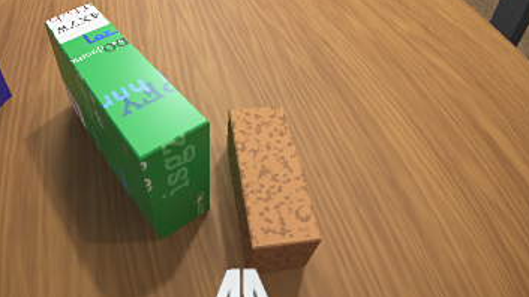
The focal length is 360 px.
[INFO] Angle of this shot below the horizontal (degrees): 50
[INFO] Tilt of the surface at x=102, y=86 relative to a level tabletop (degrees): 0
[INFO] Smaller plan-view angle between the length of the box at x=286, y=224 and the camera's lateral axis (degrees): 79
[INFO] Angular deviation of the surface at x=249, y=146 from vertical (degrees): 90
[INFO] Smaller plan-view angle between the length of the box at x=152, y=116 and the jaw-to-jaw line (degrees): 52
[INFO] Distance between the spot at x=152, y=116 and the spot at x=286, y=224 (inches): 2.8
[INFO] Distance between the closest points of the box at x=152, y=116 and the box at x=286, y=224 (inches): 0.5
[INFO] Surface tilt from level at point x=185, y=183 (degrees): 90
